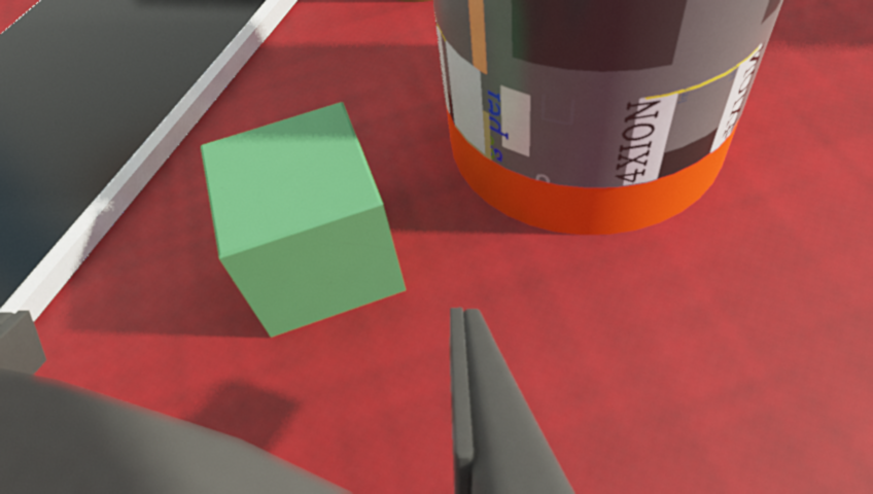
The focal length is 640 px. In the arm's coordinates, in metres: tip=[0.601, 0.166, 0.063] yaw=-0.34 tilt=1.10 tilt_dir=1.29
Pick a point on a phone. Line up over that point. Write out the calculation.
Phone: pixel (102, 117)
Spot straight below the gripper: (298, 406)
Offset right in the image ≈ -0.057 m
Offset up in the image ≈ 0.074 m
Image right, in the arm's axes = (cos(yaw), sin(yaw)) = (cos(-0.34), sin(-0.34)) = (0.943, -0.333)
Image up, in the arm's axes = (-sin(yaw), cos(yaw)) = (0.333, 0.943)
Move = offset right × image right + offset up × image up = -0.057 × (0.943, -0.333) + 0.074 × (0.333, 0.943) = (-0.029, 0.089) m
New position = tip + move = (0.601, 0.166) + (-0.029, 0.089) = (0.572, 0.255) m
Length of the move = √((-0.029)² + 0.089²) = 0.094 m
Already lined up (within 0.02 m)? 0.094 ≥ 0.02, so no
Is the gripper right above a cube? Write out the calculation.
Cube: pixel (301, 219)
Spot straight below the gripper: (298, 406)
Offset right in the image ≈ 0.005 m
Offset up in the image ≈ 0.021 m
Image right, in the arm's axes = (cos(yaw), sin(yaw)) = (cos(-0.34), sin(-0.34)) = (0.943, -0.333)
Image up, in the arm's axes = (-sin(yaw), cos(yaw)) = (0.333, 0.943)
Move = offset right × image right + offset up × image up = 0.005 × (0.943, -0.333) + 0.021 × (0.333, 0.943) = (0.012, 0.018) m
New position = tip + move = (0.601, 0.166) + (0.012, 0.018) = (0.613, 0.184) m
Length of the move = √(0.012² + 0.018²) = 0.022 m
Lined up (within 0.02 m)? 0.022 ≥ 0.02, so no
